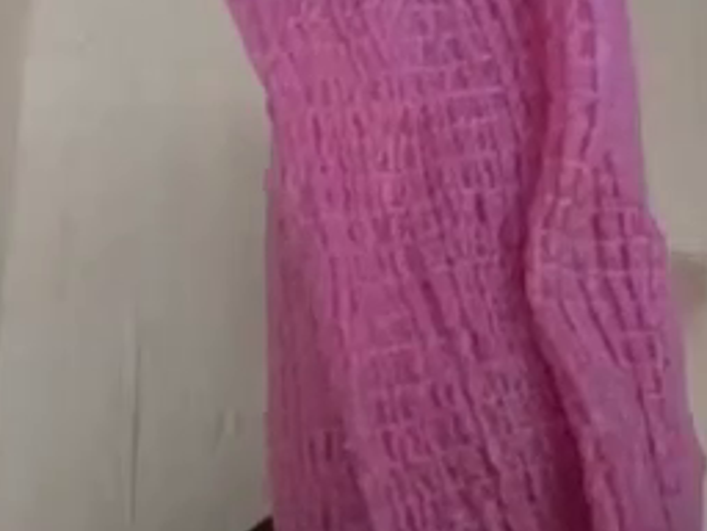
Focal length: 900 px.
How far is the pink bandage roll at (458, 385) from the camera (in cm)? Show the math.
True size ≈ 3.7 cm
Edges: (269, 401), (682, 367)
Apparent size = √((682 − 269)² + (401 − 367)²) = 414 px
Distance = focal length × true size / apparent size = 900 × 3.7 / 414 = 8.0 cm
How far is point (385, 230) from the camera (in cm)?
7.8
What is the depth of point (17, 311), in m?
0.127
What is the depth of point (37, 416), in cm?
12.5
